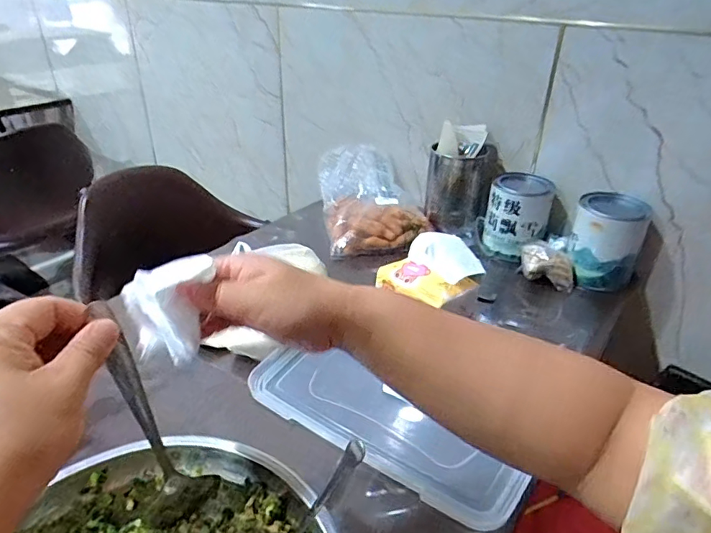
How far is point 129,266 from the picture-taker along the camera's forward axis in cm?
99.9

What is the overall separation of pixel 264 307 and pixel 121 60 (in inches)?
61.68

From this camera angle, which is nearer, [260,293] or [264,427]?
[260,293]

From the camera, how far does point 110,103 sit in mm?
1667

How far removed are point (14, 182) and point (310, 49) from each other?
43.20 inches

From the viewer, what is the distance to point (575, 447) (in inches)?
13.41

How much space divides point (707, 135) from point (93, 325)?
770 mm

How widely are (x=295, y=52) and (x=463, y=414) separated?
0.95 m

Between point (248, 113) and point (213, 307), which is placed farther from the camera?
point (248, 113)

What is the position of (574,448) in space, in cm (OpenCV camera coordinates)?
(14.9, 12.5, 34.1)

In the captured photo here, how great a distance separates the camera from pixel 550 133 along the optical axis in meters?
0.80

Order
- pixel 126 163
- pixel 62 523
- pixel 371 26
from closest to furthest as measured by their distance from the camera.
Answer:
1. pixel 62 523
2. pixel 371 26
3. pixel 126 163

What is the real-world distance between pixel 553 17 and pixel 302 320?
67.2 centimetres

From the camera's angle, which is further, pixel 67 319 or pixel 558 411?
pixel 558 411

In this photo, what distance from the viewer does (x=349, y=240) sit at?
83.2 cm

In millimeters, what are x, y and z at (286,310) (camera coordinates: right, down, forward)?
(-45, 29, 318)

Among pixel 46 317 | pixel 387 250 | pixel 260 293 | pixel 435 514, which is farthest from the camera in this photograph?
pixel 387 250

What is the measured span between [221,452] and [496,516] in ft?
0.79

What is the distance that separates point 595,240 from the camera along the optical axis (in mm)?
738

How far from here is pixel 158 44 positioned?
4.563 feet

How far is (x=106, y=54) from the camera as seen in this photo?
1.59 m

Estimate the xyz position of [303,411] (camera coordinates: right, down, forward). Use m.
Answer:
(-0.056, 0.158, 0.536)

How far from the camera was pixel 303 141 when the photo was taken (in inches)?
45.17
